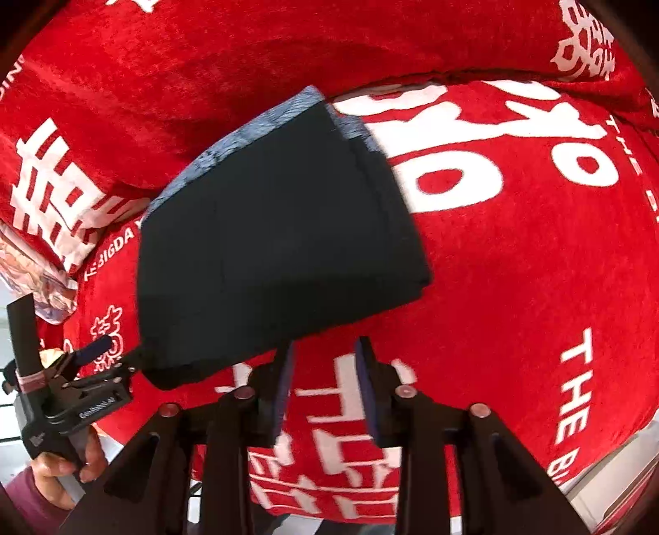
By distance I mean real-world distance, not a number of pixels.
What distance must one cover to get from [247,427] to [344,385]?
14.2 centimetres

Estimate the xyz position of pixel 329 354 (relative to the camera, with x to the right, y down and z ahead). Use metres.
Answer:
(0.005, 0.061, 0.204)

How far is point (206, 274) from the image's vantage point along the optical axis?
0.190 meters

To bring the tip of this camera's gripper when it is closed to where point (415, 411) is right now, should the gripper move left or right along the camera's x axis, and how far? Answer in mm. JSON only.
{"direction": "right", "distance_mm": 27}

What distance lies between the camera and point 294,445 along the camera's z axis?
0.204 metres

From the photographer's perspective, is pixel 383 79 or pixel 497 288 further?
pixel 383 79

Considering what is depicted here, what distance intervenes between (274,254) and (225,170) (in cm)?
9.8

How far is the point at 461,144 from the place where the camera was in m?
0.193

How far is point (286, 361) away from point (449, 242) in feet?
0.519

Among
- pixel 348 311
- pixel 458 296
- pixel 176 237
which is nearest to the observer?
pixel 348 311

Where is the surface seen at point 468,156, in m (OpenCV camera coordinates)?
(0.135, -0.116, 0.188)

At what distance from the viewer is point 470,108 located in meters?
0.194

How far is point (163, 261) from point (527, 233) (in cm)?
33.2

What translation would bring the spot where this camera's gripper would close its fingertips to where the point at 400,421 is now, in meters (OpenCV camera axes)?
(0.023, 0.008, -0.061)

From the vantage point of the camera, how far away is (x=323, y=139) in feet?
0.539

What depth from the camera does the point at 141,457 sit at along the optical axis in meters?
0.045

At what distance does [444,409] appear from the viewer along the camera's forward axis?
6.9 cm

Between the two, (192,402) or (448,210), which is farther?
(192,402)

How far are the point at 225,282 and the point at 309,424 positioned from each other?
0.469ft

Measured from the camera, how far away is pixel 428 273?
0.552ft

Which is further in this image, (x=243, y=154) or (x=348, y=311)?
(x=243, y=154)

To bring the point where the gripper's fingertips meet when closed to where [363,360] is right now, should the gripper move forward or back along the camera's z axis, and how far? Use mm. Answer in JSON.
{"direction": "back", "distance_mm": 29}

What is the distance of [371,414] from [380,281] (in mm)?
85

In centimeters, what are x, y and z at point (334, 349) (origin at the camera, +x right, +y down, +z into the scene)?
(0.9, 5.7, 20.3)

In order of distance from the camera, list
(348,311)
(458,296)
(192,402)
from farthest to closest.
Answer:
1. (192,402)
2. (458,296)
3. (348,311)

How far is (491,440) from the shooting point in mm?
50

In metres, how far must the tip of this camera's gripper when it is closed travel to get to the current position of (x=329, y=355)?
0.079
